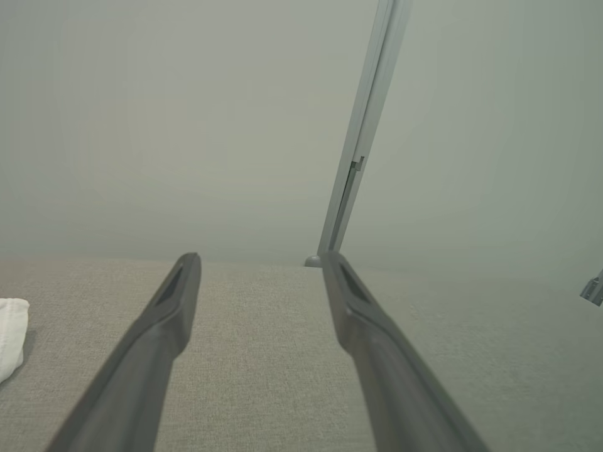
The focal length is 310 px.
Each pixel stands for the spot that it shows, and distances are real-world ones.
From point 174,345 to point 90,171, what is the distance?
2.200 ft

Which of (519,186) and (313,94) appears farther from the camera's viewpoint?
(519,186)

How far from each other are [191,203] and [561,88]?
0.92 meters

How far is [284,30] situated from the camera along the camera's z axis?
1.951 feet

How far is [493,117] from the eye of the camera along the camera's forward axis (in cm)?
78.0

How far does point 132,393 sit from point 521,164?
1021 mm

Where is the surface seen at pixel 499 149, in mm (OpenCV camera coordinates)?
(497, -191, 822)

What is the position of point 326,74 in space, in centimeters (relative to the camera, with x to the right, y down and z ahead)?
(5.3, -31.1, 64.8)

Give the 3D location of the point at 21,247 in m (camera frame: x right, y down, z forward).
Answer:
(-0.620, 0.045, 0.611)

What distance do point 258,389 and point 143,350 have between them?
21.6 centimetres

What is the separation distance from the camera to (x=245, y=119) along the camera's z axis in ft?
2.10

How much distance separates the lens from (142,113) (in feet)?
1.91

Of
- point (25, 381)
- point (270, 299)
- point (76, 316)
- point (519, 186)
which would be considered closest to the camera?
point (25, 381)

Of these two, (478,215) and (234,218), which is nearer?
(234,218)

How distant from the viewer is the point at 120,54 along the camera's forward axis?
0.54 m

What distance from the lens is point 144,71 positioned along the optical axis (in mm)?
556

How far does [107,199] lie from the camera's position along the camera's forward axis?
2.054ft

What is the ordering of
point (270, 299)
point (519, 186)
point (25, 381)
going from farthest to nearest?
point (519, 186) > point (270, 299) > point (25, 381)

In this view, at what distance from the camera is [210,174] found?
0.67m

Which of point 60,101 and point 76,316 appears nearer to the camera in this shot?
point 76,316

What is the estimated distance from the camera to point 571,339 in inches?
17.13

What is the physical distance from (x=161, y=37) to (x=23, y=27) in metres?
0.23

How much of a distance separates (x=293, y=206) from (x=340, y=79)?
29.0cm
